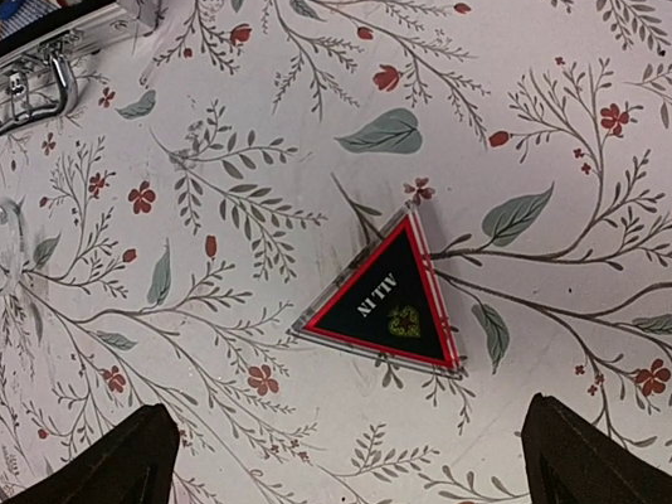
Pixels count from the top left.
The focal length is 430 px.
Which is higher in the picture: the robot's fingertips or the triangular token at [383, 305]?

The triangular token at [383, 305].

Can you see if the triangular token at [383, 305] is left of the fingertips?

No.

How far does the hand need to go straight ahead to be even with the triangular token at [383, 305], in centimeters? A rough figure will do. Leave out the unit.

7

